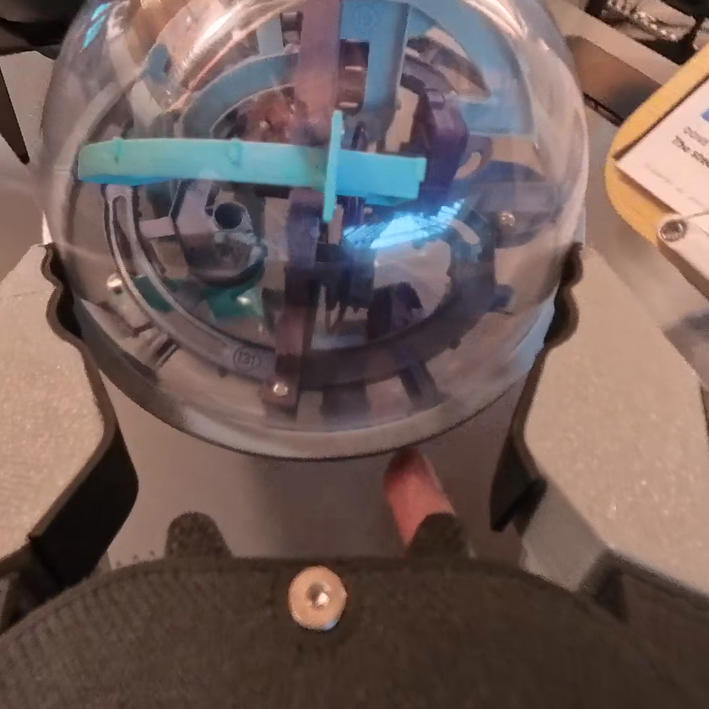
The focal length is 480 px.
Comparing the far-side dome at (x=313, y=144) with the point at (x=255, y=477), the object at greater depth is the point at (x=255, y=477).
Comparing the point at (x=438, y=375) with the point at (x=369, y=164), the object at greater depth is the point at (x=438, y=375).
Comparing the point at (x=254, y=6) with the point at (x=173, y=562), the object at greater depth is the point at (x=254, y=6).
From the viewpoint of this photo, the point at (x=484, y=304) is 11.4 centimetres away.
The estimated depth of the point at (x=257, y=319) from the camera is 10.6 centimetres.
The vector from the point at (x=369, y=164) to the far-side dome at (x=313, y=144) has a length of 1.3 centimetres.
